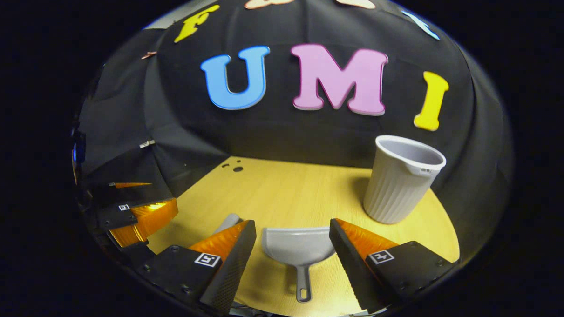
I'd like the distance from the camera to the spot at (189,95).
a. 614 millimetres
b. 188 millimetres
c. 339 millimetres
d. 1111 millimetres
a. 614 millimetres

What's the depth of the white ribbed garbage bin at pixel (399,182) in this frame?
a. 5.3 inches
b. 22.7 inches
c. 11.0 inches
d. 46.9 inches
c. 11.0 inches

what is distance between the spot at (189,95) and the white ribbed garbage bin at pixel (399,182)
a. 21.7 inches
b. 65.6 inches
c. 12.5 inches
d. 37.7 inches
d. 37.7 inches

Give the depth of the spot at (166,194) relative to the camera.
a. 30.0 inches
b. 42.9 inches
a. 30.0 inches

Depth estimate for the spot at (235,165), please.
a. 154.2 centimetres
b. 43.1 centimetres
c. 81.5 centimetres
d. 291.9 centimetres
c. 81.5 centimetres

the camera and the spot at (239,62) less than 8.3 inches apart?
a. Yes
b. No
b. No

